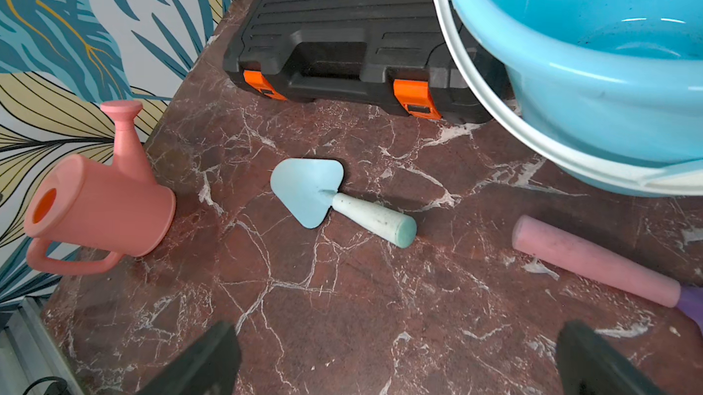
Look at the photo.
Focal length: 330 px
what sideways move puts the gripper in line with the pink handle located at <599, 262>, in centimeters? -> 13.8 centimeters right.
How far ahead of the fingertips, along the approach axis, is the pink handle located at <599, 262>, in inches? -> 4.3 inches.
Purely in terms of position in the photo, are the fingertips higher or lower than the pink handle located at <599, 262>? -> Lower.
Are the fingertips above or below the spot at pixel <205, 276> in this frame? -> Below.
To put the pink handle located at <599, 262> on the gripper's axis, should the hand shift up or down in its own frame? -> Down.
